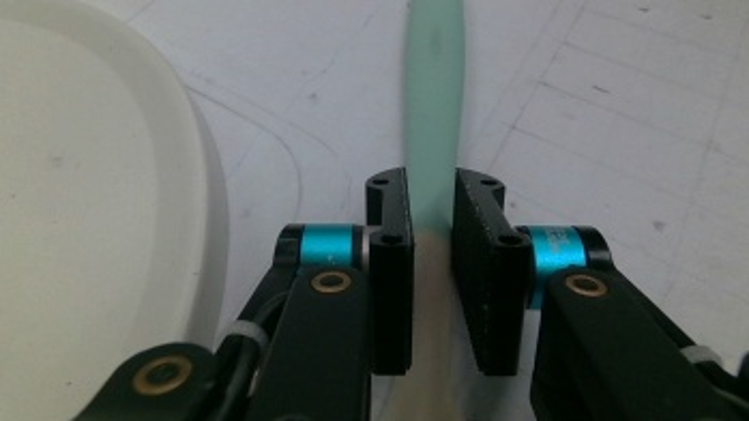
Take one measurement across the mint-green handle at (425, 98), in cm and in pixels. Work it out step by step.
Actual size ≈ 1.6 cm
Edges: (404, 98), (462, 98)
Apparent size = 462 − 404 = 58 px
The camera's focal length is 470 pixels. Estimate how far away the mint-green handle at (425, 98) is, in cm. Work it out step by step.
Depth = focal length × actual size ÷ apparent size = 470 × 1.6 ÷ 58 = 13.0 cm
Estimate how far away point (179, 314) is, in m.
0.09
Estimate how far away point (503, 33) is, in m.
0.15
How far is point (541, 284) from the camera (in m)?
0.07
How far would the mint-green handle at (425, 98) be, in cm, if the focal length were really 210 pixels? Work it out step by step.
Depth = focal length × actual size ÷ apparent size = 210 × 1.6 ÷ 58 = 5.8 cm
